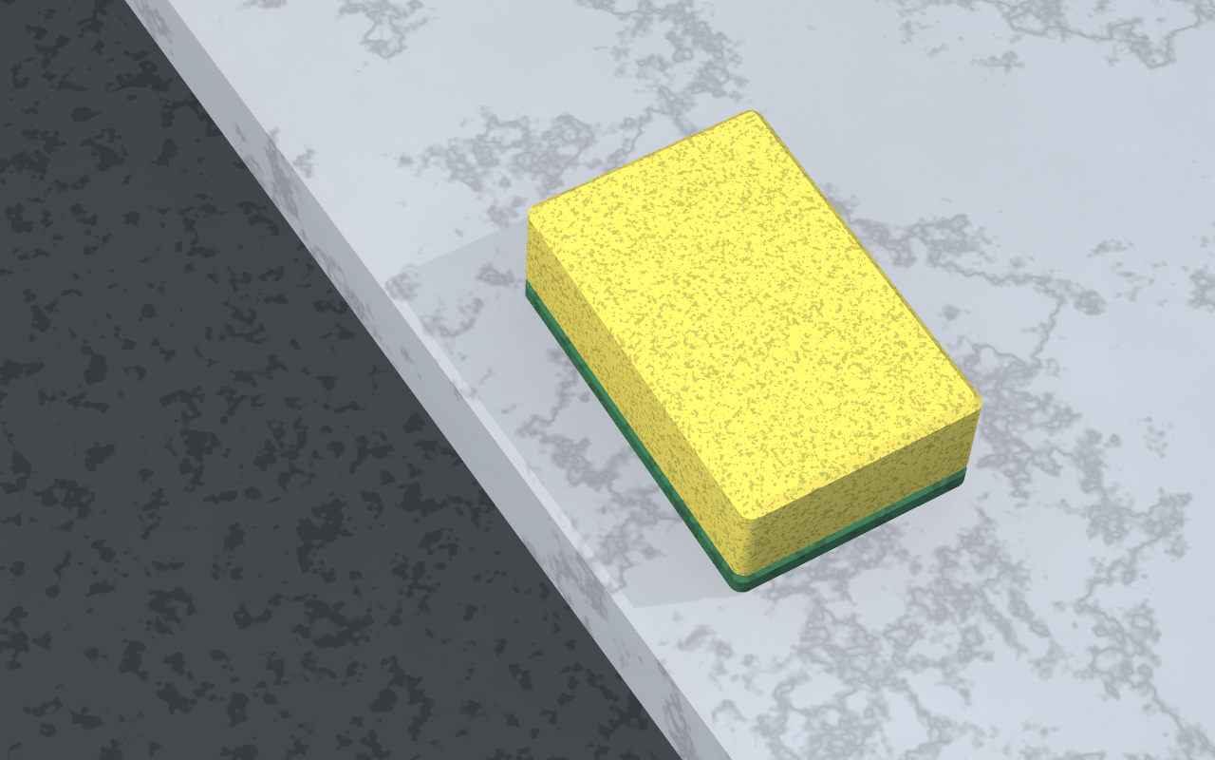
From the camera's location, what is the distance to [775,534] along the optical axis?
713mm

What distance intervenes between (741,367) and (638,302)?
0.028 m

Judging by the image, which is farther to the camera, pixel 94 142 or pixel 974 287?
pixel 94 142

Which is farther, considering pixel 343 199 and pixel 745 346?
pixel 343 199

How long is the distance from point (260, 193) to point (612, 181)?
1063 millimetres

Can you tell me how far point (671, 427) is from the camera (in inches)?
28.27

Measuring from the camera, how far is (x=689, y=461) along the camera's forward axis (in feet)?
2.352

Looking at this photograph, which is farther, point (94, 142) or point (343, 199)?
point (94, 142)

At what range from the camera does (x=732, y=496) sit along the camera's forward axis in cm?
70.4

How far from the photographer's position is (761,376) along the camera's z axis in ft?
2.363

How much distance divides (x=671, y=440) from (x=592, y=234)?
0.169ft

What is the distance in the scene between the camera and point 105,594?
1650mm

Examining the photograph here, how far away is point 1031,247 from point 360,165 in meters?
0.158

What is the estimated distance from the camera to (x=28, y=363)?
1.726m

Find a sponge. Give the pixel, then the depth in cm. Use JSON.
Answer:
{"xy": [749, 349], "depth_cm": 72.4}

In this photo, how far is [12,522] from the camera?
1.671m

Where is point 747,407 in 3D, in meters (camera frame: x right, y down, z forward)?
(0.030, 0.006, 0.716)

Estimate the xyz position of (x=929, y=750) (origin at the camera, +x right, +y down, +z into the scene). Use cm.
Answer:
(6.8, 7.8, 70.8)
